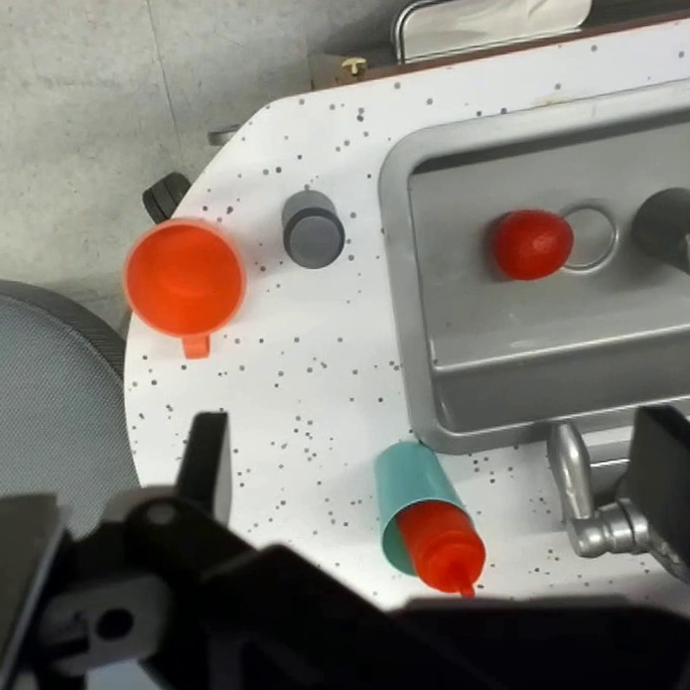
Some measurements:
What's the grasp width for the orange cup @ <184, 274>? (in centimeters) Round it. -> The estimated width of the orange cup @ <184, 274> is 6cm.
